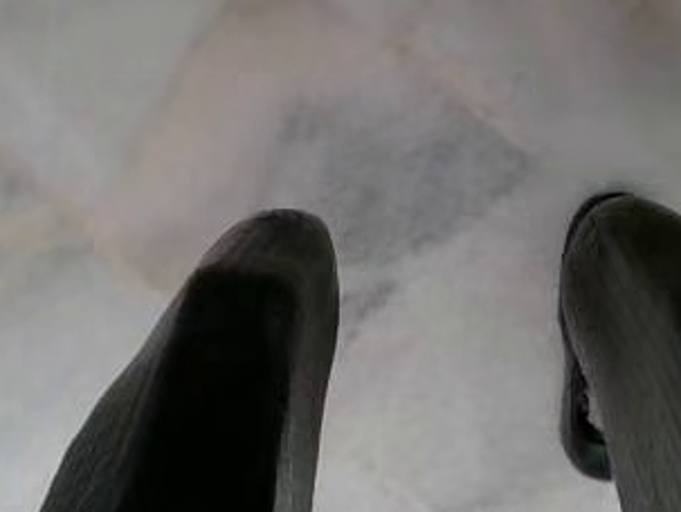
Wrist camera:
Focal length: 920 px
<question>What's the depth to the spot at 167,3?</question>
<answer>712mm</answer>
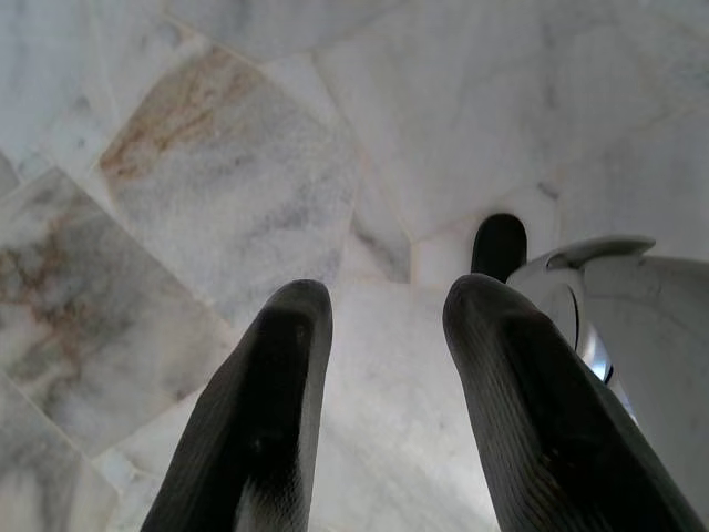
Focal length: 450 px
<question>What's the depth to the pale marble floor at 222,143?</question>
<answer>684mm</answer>
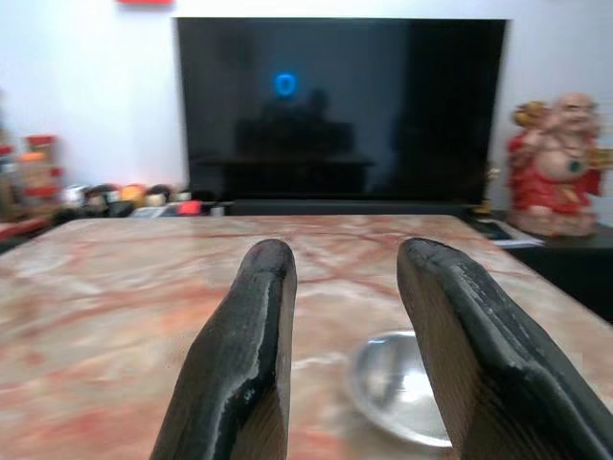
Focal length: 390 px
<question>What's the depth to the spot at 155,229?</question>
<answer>852mm</answer>
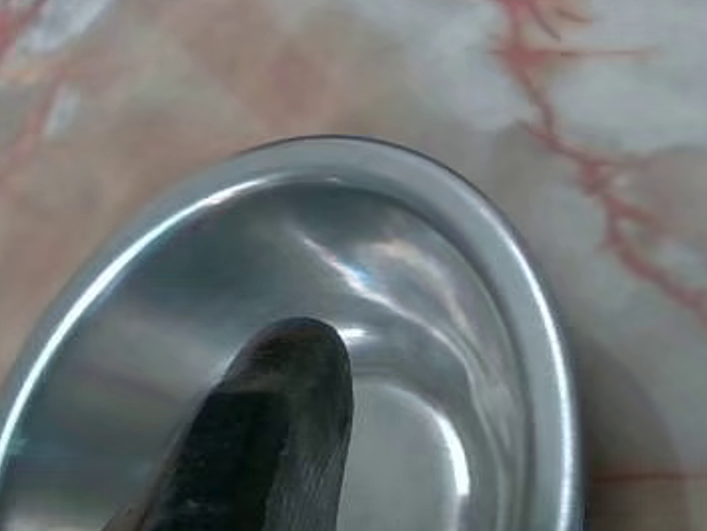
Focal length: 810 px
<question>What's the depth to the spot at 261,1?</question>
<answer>271mm</answer>
